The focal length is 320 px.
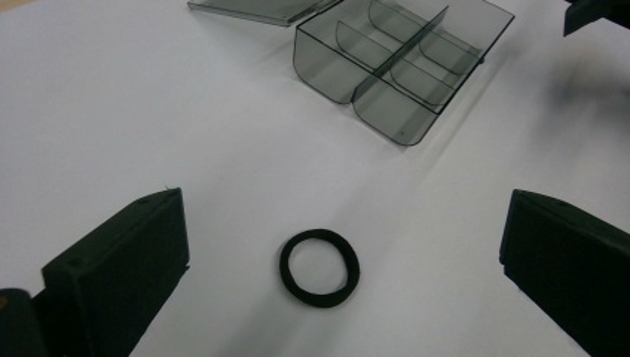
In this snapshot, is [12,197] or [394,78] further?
[394,78]

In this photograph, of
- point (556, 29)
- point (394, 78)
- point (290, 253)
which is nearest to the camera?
point (290, 253)

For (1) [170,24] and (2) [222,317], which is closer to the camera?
(2) [222,317]

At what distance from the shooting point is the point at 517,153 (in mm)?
272

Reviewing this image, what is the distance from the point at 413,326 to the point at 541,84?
289 mm

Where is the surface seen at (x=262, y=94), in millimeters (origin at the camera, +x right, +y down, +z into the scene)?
(-43, -68, 260)

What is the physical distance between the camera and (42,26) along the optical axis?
0.26m

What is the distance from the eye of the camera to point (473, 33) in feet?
1.09

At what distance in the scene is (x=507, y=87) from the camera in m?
0.32

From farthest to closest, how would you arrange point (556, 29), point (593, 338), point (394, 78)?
point (556, 29) > point (394, 78) > point (593, 338)

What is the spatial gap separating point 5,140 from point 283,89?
0.621 feet

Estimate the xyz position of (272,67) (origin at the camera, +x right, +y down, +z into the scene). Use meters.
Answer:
(-0.037, -0.096, 0.277)

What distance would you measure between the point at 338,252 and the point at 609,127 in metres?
0.30

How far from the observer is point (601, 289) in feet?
0.21

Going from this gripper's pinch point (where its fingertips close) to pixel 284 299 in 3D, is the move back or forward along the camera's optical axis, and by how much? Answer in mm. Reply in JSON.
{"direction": "forward", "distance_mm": 70}

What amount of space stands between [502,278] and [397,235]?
0.07 m

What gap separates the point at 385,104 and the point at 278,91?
0.290 ft

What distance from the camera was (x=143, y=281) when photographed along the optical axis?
0.07 m

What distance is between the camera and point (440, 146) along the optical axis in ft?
0.86

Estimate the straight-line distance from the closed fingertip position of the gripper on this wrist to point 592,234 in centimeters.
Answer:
6.7

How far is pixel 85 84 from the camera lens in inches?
9.38

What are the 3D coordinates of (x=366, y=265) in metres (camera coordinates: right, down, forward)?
(0.032, 0.054, 0.202)

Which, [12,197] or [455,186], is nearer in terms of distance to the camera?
[12,197]

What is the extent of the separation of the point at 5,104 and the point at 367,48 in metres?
0.28

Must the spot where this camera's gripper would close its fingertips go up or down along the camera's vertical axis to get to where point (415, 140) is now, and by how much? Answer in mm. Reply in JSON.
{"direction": "up", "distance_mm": 36}

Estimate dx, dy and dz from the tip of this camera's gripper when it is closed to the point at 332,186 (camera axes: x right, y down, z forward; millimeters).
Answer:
(2, -2, 113)

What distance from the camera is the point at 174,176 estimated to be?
21.2 centimetres
